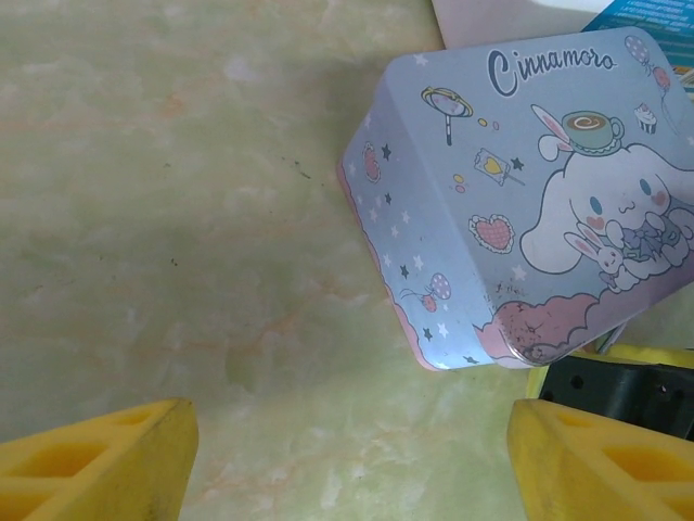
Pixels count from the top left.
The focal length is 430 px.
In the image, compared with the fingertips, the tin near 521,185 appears higher.
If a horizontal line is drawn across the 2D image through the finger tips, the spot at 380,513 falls below it.
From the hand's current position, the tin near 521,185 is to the right.
